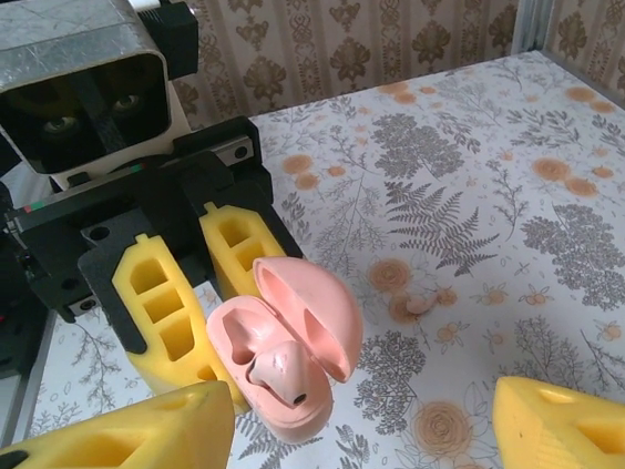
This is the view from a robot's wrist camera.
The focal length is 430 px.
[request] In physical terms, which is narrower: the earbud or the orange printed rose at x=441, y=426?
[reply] earbud
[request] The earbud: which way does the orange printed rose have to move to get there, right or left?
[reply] left
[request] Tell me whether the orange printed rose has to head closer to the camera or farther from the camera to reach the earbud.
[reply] closer
